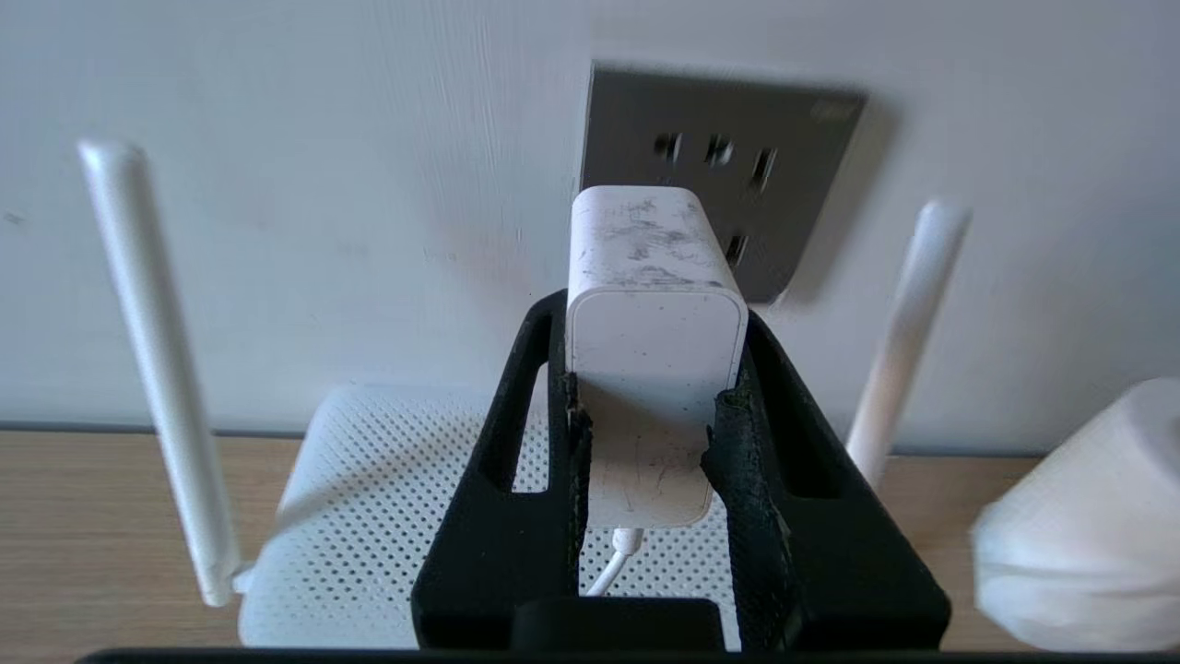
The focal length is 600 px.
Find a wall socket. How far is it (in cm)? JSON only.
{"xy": [739, 141], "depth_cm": 19.9}
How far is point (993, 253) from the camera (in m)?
0.255
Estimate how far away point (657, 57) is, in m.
0.186
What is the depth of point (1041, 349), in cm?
29.9
